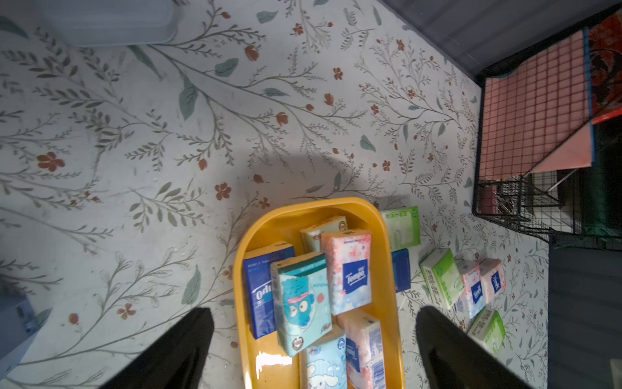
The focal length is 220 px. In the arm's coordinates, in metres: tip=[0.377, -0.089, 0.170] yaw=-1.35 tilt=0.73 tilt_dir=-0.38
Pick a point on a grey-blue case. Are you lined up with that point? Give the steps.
Grey-blue case: at (111, 20)
Where the gripper would land, going straight down: (252, 266)
Gap right in the picture ≈ -0.113 m
Gap up in the picture ≈ 0.182 m
Picture right, in the arm's axes = (cos(yaw), sin(yaw)) = (cos(-1.35), sin(-1.35)) = (0.219, -0.976)
Picture up, in the arm's axes = (-sin(yaw), cos(yaw)) = (0.976, 0.219)
Move = gap right × picture right + gap up × picture up = -0.113 × (0.219, -0.976) + 0.182 × (0.976, 0.219) = (0.153, 0.150) m
Target = tip + move = (0.377, -0.089) + (0.153, 0.150) = (0.530, 0.061) m
Length of the move = √(0.153² + 0.150²) = 0.214 m
Lined up (within 0.02 m)? 0.214 ≥ 0.02, so no
